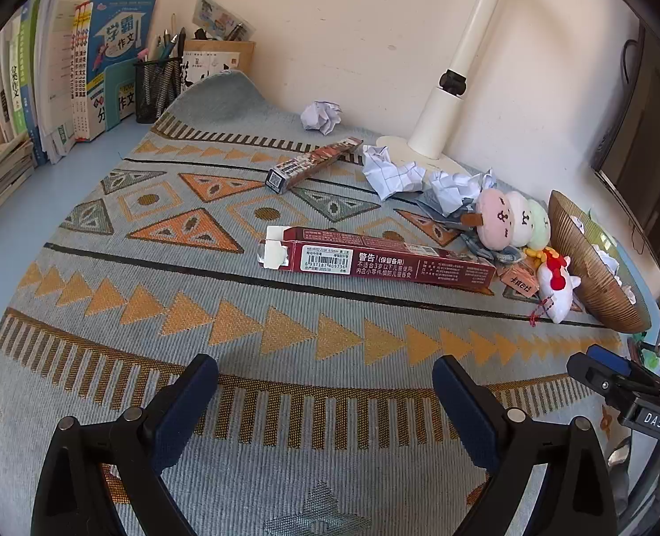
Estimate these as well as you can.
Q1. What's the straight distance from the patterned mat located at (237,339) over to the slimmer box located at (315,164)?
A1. They're about 170 millimeters apart.

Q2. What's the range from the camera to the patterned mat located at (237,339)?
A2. Looks like 125 millimeters.

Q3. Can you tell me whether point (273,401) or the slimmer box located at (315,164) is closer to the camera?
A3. Point (273,401), it seems.

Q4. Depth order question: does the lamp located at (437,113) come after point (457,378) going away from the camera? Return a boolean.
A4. True

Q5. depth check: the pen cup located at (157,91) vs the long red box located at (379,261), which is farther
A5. The pen cup is farther.

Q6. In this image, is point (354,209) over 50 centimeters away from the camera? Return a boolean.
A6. False

